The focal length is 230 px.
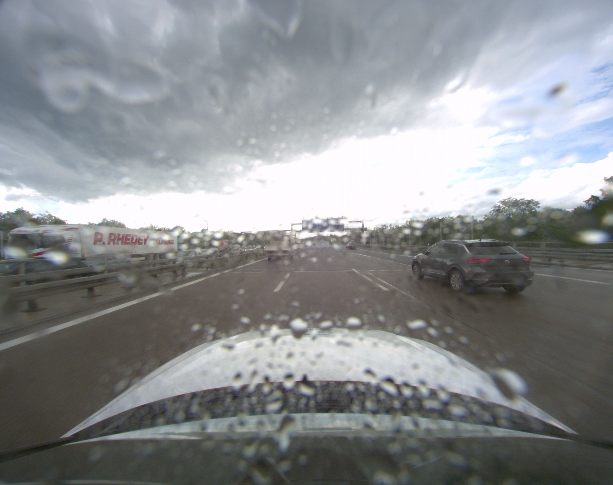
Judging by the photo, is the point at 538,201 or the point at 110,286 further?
the point at 538,201

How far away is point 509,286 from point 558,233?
244 ft

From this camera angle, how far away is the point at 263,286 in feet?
26.0

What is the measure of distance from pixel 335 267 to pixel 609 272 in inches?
470

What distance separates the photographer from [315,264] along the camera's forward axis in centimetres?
1549

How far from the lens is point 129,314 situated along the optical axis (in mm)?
5087

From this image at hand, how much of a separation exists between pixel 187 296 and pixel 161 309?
124cm

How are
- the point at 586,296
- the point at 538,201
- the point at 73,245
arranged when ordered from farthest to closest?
the point at 538,201 > the point at 73,245 > the point at 586,296

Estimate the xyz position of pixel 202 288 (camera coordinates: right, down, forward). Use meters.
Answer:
(-3.67, 1.58, 7.78)

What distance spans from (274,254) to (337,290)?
1200 centimetres

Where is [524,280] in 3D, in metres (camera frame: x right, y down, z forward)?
(4.47, 0.82, 4.80)

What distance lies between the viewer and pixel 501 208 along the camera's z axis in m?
58.0

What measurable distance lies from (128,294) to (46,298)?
1.73 meters

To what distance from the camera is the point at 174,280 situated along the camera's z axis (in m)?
9.16

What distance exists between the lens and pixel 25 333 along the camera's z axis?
406cm

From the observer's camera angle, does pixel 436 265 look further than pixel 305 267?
No

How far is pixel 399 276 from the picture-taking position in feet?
31.3

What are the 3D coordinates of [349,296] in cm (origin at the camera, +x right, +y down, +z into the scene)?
(104, 147, 618)

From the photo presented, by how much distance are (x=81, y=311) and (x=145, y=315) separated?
1804mm

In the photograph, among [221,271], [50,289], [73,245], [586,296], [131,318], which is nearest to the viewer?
[131,318]

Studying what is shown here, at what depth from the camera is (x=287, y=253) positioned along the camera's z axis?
19.0 m

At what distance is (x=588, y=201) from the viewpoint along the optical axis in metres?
39.3

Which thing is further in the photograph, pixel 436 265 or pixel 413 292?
pixel 436 265
